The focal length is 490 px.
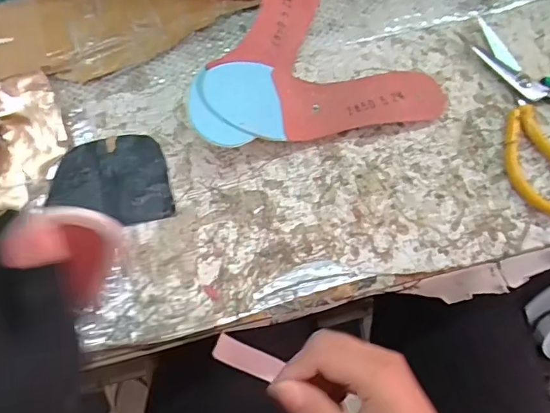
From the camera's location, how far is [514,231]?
0.411 m

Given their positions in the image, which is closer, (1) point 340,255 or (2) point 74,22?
(1) point 340,255

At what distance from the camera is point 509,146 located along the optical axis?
430 millimetres

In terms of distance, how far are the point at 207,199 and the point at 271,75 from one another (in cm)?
11.9

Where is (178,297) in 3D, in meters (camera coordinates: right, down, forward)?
(-0.075, 0.071, 0.381)

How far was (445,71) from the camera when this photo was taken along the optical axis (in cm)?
45.8

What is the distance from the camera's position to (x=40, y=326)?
0.217m

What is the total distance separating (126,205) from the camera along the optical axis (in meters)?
0.402

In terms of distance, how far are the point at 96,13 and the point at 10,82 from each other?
0.099m

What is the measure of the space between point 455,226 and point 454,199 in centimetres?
2.3

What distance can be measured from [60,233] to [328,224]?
24.1 centimetres

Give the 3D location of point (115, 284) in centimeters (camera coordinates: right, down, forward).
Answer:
(-12.7, 6.2, 38.7)

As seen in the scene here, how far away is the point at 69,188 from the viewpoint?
1.322ft

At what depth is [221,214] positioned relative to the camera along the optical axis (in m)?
0.404

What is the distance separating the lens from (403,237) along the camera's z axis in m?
0.404

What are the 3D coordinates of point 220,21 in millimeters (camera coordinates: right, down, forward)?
(-51, -171, 459)

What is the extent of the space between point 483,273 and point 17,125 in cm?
45.0

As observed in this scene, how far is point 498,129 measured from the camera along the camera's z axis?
44.2 cm

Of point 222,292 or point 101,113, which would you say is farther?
point 101,113

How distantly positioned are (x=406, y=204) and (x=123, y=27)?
0.295 meters

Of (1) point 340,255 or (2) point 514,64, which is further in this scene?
(2) point 514,64
